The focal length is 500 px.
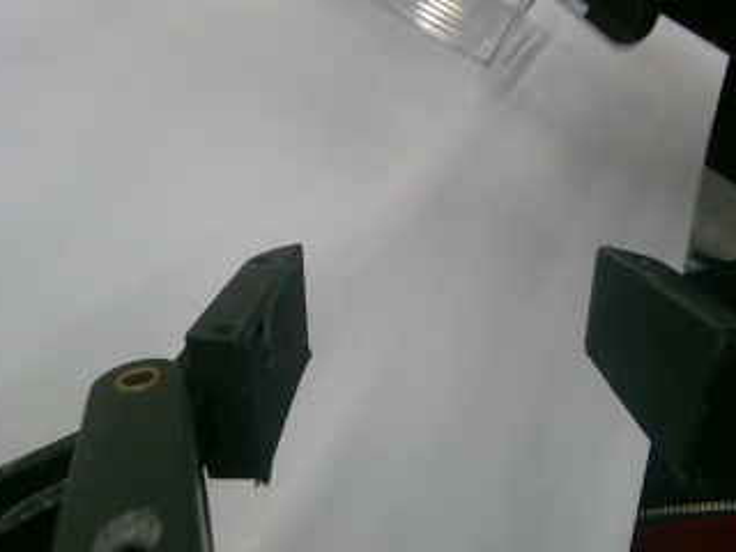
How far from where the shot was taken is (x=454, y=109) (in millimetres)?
299

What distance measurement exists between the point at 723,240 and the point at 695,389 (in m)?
1.43

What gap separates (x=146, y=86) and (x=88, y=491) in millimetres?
242

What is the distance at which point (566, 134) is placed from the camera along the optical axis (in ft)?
1.03

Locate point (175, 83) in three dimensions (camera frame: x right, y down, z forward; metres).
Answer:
(-0.096, -0.096, 0.255)

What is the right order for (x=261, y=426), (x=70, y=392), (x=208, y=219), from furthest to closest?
(x=208, y=219) → (x=70, y=392) → (x=261, y=426)

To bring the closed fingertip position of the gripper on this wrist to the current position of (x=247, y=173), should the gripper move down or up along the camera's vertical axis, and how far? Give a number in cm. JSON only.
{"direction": "up", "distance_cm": 5.0}

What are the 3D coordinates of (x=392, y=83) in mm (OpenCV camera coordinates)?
(15, -114, 297)

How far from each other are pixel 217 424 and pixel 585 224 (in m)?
0.25

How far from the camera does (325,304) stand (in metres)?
0.21

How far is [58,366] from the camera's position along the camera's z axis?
0.569 ft

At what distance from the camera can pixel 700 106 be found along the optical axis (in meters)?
0.38

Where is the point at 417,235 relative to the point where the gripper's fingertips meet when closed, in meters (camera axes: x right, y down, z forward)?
(0.008, -0.021, 0.131)

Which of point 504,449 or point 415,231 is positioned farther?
point 415,231

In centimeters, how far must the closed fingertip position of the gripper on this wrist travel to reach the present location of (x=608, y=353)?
3.7

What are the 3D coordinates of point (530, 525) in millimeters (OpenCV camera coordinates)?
(60, 93, 181)

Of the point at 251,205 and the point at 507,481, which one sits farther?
the point at 251,205

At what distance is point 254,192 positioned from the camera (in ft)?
0.76

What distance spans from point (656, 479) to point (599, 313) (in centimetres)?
15.9

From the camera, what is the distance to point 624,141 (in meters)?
0.33

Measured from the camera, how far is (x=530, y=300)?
23.7 centimetres

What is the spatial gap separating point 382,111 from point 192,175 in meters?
0.11

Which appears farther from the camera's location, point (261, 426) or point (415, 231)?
point (415, 231)

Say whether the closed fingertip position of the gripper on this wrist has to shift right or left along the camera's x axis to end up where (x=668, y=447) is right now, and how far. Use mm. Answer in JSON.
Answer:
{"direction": "right", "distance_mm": 31}

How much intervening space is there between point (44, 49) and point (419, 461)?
255 mm

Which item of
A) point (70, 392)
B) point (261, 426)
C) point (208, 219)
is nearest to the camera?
point (261, 426)

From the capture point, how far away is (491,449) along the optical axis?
19.3 centimetres
